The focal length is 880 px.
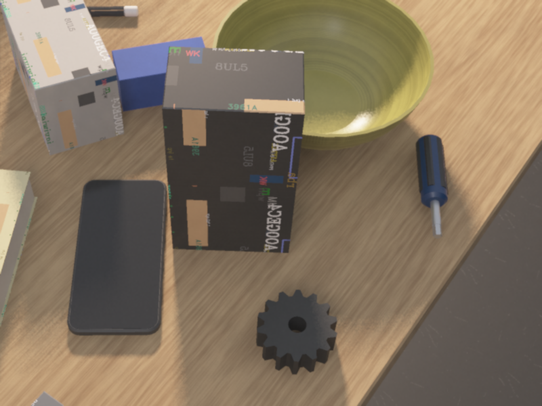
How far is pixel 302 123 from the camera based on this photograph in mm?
586

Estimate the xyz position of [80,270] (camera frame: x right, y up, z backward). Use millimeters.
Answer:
(-148, -52, -684)

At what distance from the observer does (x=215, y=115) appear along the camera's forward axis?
0.58 meters

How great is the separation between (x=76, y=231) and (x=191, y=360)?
0.15 metres

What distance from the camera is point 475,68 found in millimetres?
849

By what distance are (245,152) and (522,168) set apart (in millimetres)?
293

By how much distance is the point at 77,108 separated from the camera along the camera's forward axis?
730mm

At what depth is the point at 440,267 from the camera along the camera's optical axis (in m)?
0.71

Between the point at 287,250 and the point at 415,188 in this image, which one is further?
the point at 415,188

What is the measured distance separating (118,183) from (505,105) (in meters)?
0.36

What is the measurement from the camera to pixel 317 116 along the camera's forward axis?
0.80m

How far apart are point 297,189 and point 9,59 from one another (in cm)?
30.4

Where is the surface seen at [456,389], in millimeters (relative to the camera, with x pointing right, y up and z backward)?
(305, -306, -1447)

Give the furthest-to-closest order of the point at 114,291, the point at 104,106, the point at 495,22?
the point at 495,22, the point at 104,106, the point at 114,291

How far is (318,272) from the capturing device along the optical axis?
27.68 inches

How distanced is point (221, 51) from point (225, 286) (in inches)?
7.44

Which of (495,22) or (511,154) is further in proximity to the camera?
(495,22)

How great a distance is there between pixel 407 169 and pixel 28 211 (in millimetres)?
322

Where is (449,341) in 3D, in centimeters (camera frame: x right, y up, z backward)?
(30.3, -23.5, -149.9)

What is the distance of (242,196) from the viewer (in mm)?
651

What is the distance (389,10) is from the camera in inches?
31.72

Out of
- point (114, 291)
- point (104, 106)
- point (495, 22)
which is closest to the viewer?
point (114, 291)

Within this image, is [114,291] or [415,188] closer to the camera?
[114,291]
